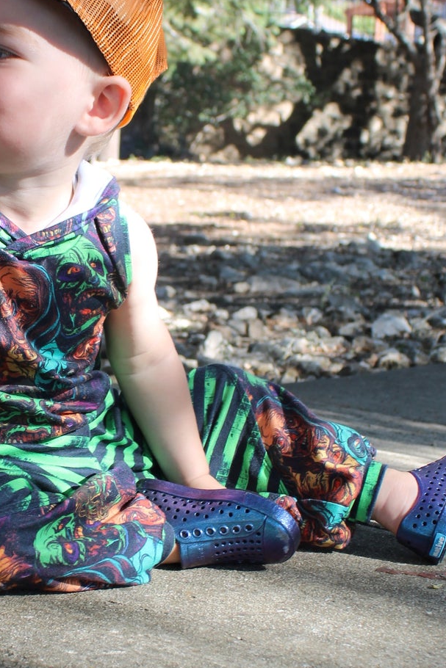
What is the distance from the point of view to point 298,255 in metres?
7.57

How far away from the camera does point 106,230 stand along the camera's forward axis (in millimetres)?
2084

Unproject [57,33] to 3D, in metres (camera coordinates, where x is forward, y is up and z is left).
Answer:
(1.91, 0.47, 0.26)

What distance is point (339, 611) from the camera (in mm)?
1822

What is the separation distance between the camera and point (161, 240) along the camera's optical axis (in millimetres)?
7997

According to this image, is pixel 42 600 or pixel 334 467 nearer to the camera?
pixel 42 600

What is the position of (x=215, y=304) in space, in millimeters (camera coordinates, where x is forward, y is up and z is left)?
(5928, 141, 39)

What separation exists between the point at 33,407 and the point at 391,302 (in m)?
4.32

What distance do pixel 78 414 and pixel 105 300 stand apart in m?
0.20

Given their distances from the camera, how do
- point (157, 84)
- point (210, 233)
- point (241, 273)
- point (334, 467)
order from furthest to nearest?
point (157, 84)
point (210, 233)
point (241, 273)
point (334, 467)

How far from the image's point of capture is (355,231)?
874 cm

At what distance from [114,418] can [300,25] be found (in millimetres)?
25417

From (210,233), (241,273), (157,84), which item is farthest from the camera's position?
(157,84)

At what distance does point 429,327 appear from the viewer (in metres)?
5.61

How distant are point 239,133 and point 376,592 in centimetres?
1967

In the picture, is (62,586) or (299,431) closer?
(62,586)

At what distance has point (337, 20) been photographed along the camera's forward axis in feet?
117

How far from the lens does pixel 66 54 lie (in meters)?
1.91

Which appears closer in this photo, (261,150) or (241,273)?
(241,273)

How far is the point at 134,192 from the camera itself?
11242 millimetres

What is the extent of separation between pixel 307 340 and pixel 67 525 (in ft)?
11.3

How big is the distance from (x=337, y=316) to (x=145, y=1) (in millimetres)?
3822

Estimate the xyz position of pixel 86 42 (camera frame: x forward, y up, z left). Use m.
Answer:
(1.94, 0.46, 0.22)
